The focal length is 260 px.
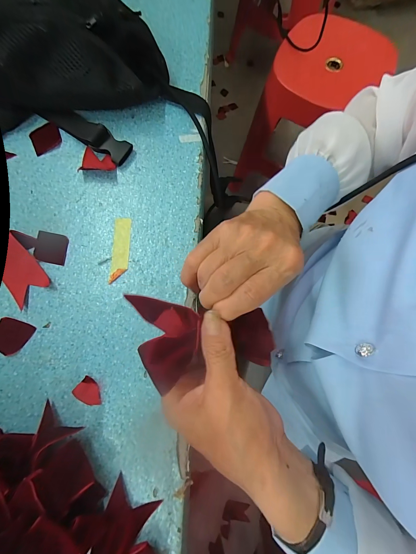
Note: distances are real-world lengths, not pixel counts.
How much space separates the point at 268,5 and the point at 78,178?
1.178m

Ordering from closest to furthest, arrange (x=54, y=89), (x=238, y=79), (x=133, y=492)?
1. (x=133, y=492)
2. (x=54, y=89)
3. (x=238, y=79)

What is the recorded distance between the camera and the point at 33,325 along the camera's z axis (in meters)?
0.262

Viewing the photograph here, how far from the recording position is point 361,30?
645 mm

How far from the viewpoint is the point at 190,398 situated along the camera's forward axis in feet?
0.607

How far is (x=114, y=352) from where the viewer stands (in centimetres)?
25.8

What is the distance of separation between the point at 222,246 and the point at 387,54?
2.712ft

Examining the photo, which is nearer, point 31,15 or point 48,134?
point 31,15

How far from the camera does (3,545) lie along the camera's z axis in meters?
0.171

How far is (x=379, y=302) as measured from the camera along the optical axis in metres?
0.171

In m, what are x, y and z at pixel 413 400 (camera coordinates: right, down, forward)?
(0.118, 0.071, 0.150)

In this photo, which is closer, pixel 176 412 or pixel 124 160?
pixel 176 412

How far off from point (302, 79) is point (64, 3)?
621 millimetres

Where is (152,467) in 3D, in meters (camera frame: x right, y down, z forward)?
(-0.051, 0.173, 0.237)

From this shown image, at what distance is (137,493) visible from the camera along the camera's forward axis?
232mm

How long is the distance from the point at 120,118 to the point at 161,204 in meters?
0.127

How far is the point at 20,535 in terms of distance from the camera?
0.178 m

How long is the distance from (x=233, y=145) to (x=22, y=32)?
1105 millimetres

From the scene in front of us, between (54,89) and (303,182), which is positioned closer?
(303,182)

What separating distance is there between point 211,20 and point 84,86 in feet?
0.693

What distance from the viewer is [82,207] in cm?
29.0

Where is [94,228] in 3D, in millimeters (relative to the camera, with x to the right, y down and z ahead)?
(-124, -53, 285)

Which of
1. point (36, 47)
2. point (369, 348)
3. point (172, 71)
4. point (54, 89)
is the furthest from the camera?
point (172, 71)
